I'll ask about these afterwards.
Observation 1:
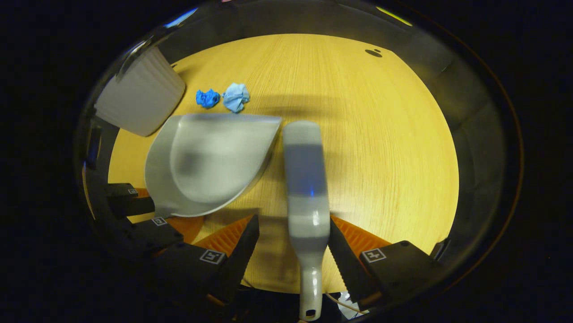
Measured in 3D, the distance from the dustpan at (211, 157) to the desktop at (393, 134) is 10.7 inches.
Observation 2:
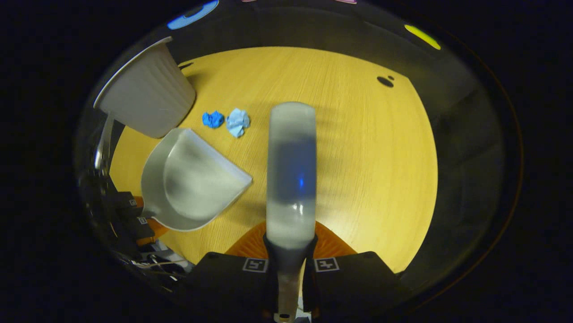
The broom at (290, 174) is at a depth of 3.8 inches.
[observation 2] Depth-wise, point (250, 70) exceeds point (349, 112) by 1.9 inches.
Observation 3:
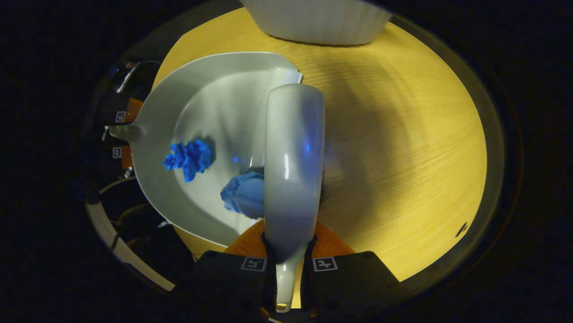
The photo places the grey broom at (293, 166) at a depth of 3.3 inches.
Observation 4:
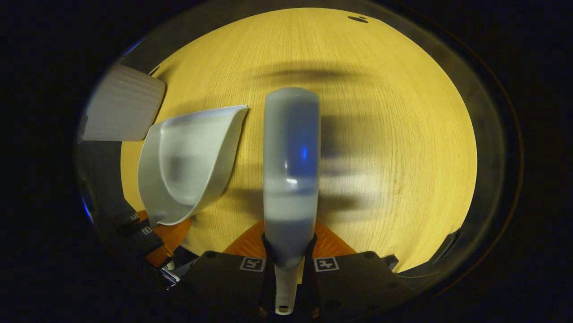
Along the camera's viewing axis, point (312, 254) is 2.9 inches out.
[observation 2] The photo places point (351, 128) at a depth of 9.1 inches.
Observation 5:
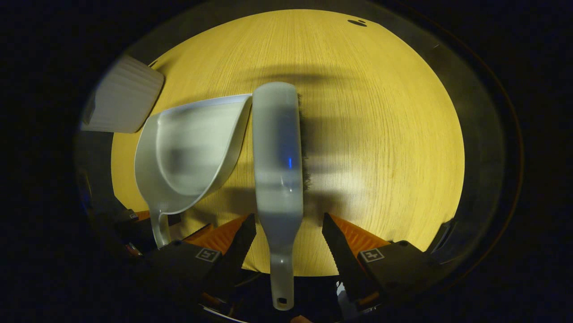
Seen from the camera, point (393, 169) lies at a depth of 5.1 inches.
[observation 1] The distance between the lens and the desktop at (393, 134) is 6.6 inches.
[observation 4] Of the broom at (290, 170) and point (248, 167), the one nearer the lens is the broom at (290, 170).
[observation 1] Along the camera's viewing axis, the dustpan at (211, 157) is 7.2 inches out.
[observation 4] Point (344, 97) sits 4.7 inches from the camera.
